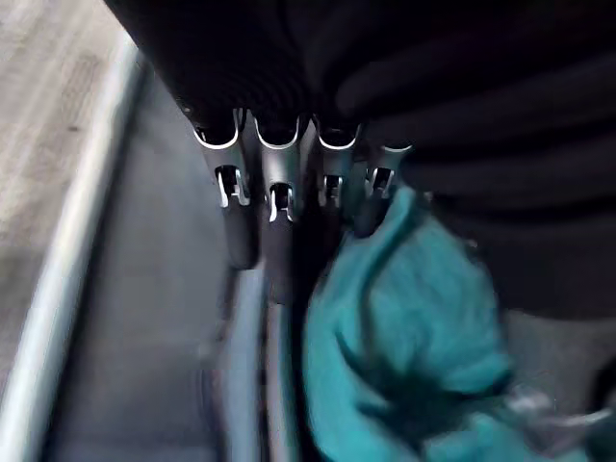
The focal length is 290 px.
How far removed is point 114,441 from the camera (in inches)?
4.11

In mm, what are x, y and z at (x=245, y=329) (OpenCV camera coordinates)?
(-24, 31, 101)

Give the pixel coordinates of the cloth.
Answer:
[404,317]

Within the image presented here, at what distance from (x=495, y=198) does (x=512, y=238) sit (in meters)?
0.023

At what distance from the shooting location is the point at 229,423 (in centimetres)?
10.2

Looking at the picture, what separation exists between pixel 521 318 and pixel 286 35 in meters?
0.175

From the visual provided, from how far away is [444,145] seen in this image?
0.228 feet

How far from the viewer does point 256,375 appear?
4.11 inches

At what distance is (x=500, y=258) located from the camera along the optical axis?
0.104 metres

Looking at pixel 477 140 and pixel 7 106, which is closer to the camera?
pixel 477 140

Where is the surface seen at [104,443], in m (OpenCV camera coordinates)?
(-0.073, 0.071, 0.100)

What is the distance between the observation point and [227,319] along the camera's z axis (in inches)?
5.32

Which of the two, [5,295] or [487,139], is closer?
[487,139]

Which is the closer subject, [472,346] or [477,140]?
[477,140]

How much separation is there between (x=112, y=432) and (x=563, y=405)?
0.208 m

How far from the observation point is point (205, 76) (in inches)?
2.43

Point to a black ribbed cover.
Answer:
(432, 86)

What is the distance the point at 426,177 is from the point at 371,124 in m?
0.021

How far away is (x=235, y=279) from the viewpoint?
11.2 centimetres
